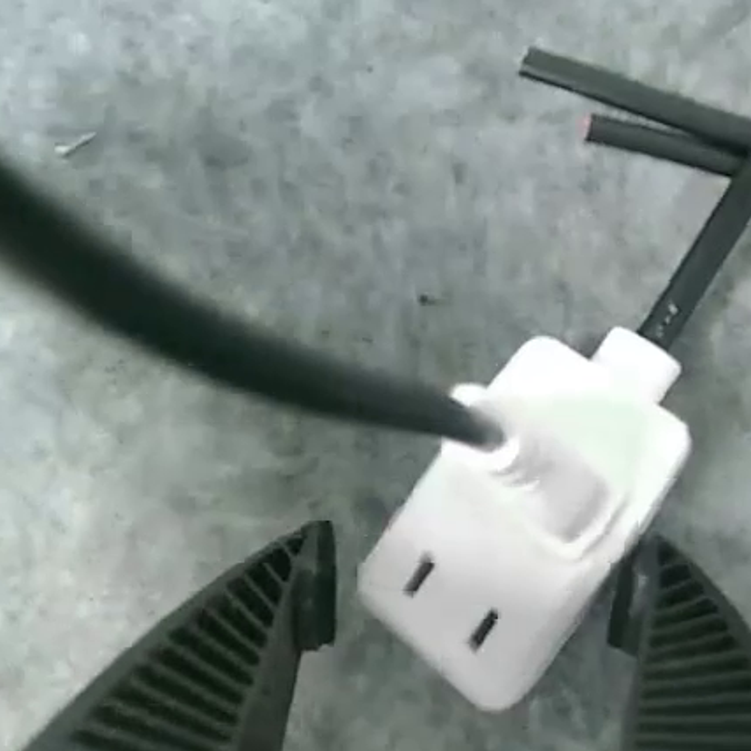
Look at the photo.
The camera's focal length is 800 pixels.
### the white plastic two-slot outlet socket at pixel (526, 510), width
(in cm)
3.0 cm

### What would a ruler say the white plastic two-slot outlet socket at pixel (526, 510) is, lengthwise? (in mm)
60 mm

